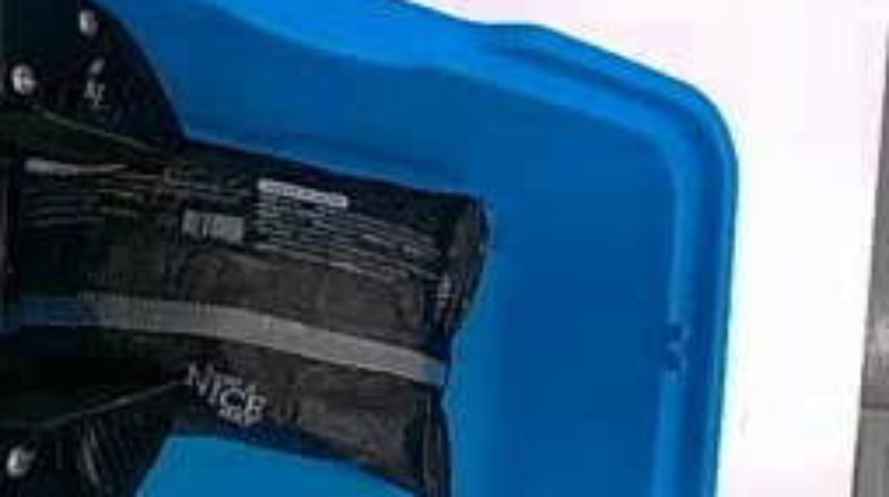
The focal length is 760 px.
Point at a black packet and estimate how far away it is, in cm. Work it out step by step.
Location: (253, 281)
Endpoints: (186, 432), (237, 153)
Apparent size = √((237 - 186)² + (432 - 153)²) = 284 px
True size ≈ 7.4 cm
Distance = focal length · true size / apparent size = 760 · 7.4 / 284 = 19.8 cm
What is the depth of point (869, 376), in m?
1.676
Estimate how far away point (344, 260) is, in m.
0.210
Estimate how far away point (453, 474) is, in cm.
25.3
